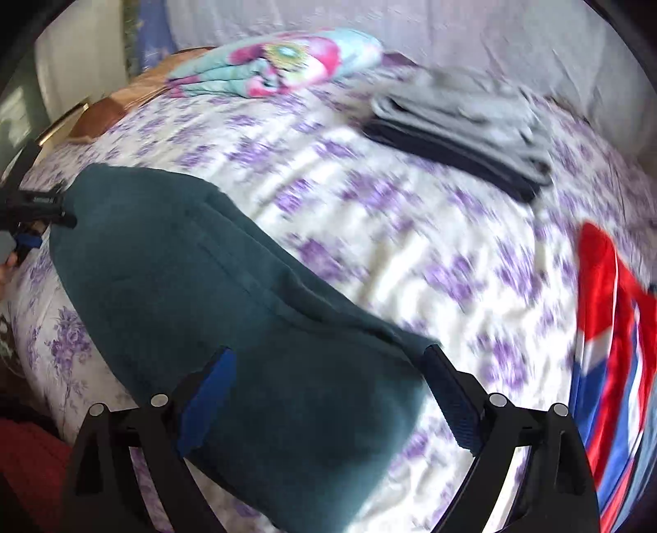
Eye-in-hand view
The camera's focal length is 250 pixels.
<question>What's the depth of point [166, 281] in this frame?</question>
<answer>Around 14.5 centimetres.</answer>
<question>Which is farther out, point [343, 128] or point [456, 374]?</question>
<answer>Point [343, 128], I'd say.</answer>
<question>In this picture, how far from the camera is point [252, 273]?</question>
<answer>About 16.1 centimetres from the camera.</answer>
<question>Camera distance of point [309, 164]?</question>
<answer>That's 25.1 centimetres.</answer>
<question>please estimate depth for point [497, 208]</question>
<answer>Its depth is about 22.4 centimetres.</answer>
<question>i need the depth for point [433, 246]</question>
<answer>It's about 19.3 centimetres away.</answer>
